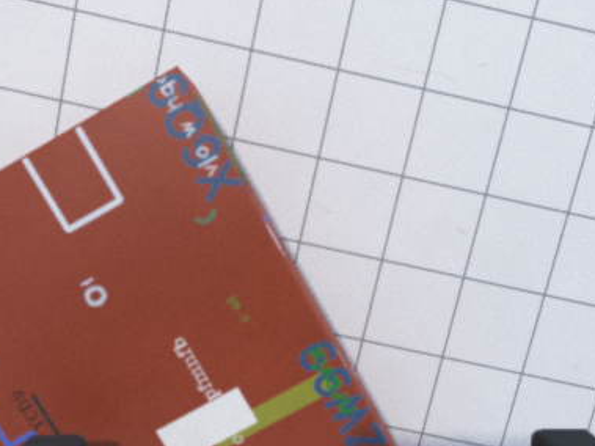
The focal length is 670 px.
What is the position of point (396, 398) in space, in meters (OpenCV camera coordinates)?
(0.031, 0.055, 0.206)

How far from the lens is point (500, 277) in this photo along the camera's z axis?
0.670 feet

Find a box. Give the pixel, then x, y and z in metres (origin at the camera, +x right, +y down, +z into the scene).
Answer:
(123, 338), at (-0.043, 0.029, 0.163)

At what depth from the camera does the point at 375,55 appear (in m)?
0.198

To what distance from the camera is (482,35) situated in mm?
198

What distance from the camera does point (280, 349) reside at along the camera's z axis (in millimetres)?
165

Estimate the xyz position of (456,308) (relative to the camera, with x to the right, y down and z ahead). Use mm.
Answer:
(48, 26, 205)

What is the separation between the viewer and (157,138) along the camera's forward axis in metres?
0.160

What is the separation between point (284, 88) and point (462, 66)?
51 millimetres

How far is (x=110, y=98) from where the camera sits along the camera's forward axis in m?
0.196

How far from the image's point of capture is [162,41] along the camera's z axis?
19.5 cm

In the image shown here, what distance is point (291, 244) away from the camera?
0.660 ft
